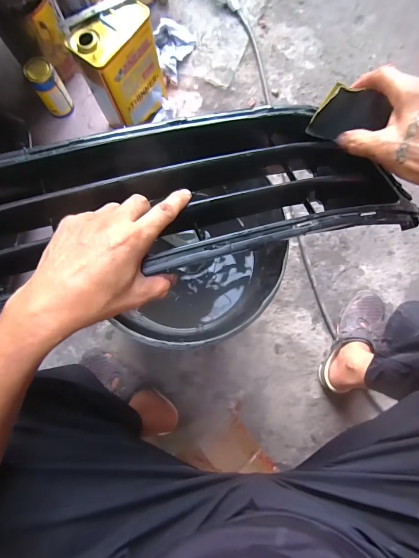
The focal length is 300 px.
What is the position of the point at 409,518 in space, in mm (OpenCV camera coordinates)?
(235, 282, 356)

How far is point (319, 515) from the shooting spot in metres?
0.371

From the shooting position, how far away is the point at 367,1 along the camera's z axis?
3.014 ft

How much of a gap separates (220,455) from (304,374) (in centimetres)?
32.5

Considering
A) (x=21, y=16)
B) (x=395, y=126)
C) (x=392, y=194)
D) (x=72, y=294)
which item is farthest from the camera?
(x=21, y=16)

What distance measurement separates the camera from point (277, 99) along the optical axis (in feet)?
2.835

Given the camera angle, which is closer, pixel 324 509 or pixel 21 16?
pixel 324 509

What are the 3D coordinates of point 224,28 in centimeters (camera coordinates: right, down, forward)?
(4.3, -72.4, 88.1)

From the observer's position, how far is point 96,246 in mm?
248

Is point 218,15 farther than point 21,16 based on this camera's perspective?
Yes

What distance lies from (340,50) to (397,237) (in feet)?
1.875

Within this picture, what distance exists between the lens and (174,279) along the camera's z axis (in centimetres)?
31.7

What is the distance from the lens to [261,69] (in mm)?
874

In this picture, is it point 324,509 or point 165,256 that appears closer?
point 165,256

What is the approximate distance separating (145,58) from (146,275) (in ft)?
2.096

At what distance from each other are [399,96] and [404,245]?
654 millimetres

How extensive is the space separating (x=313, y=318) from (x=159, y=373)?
0.419 m

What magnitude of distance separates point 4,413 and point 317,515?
0.371m

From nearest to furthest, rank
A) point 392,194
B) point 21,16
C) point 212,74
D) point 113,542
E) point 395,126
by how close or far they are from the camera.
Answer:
point 395,126 → point 113,542 → point 392,194 → point 21,16 → point 212,74

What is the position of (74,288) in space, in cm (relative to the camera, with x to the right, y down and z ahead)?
(-10.4, 0.8, 23.4)

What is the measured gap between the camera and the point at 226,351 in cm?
74.4

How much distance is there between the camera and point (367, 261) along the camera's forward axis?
83.5 cm

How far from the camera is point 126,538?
14.12 inches
